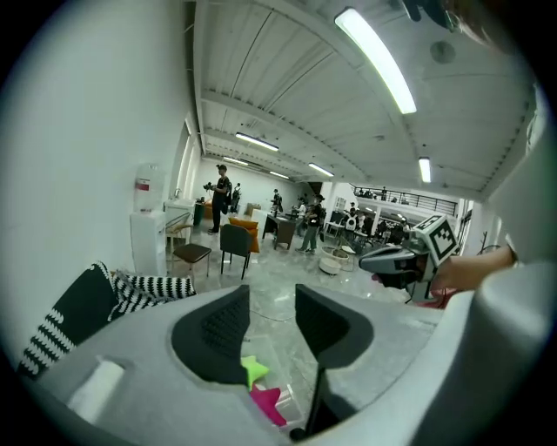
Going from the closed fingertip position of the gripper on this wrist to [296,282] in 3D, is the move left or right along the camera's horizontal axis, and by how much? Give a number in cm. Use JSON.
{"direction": "right", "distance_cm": 35.3}

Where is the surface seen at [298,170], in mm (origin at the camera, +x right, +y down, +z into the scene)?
(915, -1929, 4796)

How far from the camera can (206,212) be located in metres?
4.338

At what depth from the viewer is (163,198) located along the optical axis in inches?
70.64

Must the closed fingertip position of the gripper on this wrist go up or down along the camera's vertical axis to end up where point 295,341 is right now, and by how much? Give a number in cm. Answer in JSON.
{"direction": "down", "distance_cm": 111.1}

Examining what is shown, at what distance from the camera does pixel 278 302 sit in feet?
4.917

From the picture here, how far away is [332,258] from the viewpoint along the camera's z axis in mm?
2572

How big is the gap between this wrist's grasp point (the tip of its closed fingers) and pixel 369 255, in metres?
0.227

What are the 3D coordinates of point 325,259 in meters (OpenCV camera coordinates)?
(1.119, 0.839, 2.664)

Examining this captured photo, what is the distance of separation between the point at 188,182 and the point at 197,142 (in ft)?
4.599

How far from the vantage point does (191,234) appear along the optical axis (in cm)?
284.4

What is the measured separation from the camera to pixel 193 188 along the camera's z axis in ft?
15.730

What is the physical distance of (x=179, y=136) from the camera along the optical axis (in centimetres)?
182.5

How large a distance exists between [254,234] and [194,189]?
4571 mm

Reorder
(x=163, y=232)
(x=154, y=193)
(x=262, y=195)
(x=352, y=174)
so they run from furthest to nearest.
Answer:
(x=262, y=195), (x=352, y=174), (x=163, y=232), (x=154, y=193)

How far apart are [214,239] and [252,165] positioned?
3.251m

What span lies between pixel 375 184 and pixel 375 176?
12.30 inches

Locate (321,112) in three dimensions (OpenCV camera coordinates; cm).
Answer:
(83.7, -190.4, 185.4)

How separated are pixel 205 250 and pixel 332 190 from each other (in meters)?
4.755

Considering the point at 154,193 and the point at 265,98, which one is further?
the point at 265,98

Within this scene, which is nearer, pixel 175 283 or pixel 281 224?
pixel 175 283

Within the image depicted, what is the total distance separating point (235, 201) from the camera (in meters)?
4.972

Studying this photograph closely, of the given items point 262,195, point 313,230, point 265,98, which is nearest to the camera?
point 265,98

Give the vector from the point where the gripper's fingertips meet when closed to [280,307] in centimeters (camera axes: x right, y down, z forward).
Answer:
(7.1, 100.6, 131.9)

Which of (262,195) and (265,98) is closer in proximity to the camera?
(265,98)

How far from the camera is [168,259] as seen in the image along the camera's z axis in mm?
1700

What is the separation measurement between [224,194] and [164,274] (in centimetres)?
221.1
